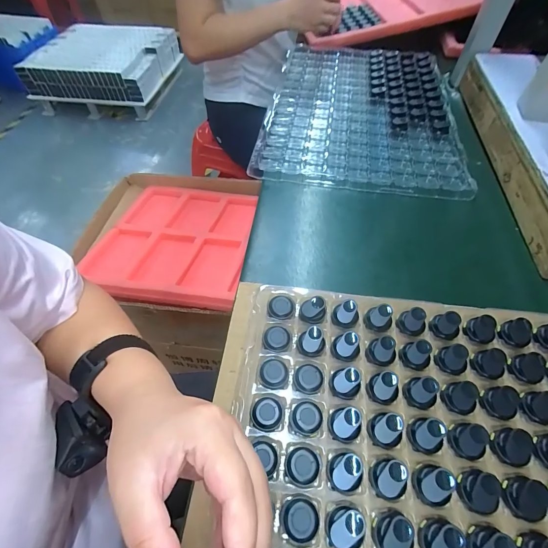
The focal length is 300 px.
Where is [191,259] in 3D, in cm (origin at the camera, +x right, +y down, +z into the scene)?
(-18.3, -3.1, 67.2)

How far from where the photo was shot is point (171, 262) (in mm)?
666

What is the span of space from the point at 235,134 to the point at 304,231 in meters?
0.64

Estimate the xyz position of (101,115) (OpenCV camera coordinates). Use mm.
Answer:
(-1147, -1050, 2041)

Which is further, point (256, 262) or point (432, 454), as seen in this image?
point (256, 262)

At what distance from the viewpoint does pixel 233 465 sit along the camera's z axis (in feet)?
0.52

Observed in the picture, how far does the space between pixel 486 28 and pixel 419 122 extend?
201 mm

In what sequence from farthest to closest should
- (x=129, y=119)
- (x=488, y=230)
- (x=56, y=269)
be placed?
(x=129, y=119) → (x=488, y=230) → (x=56, y=269)

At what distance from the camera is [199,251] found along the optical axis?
68.7 cm

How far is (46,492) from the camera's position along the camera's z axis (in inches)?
8.36

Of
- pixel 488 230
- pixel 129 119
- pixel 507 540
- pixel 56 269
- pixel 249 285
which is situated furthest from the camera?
pixel 129 119

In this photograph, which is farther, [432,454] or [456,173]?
[456,173]

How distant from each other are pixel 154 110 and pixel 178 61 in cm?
51.0

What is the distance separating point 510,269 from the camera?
39.7 cm

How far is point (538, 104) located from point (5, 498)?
71.7cm

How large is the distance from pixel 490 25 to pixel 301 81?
349mm

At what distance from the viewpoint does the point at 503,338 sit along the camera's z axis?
0.32m

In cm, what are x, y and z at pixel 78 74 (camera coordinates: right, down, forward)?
(-119.0, -121.5, 187.1)

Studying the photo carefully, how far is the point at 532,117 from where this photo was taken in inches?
18.03

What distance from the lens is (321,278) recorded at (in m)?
0.38

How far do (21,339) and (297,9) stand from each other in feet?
2.50

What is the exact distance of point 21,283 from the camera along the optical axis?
247 millimetres

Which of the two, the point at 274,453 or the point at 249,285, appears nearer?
the point at 274,453
